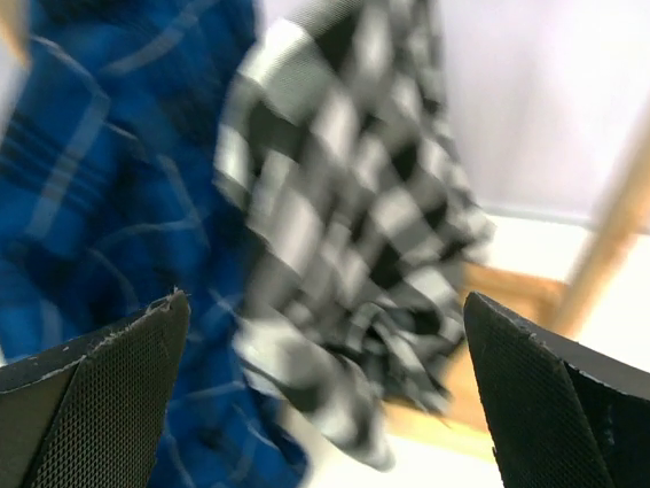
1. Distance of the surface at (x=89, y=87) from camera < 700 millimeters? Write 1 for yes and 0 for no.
1
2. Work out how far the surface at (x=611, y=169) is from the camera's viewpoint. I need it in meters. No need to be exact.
0.64 meters
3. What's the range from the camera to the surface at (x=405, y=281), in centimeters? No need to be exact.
52 centimeters
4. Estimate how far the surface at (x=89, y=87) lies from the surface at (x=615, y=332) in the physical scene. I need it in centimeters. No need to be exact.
65 centimeters
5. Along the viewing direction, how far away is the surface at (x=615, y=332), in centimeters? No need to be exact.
59 centimeters
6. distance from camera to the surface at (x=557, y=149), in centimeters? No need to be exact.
65 centimeters
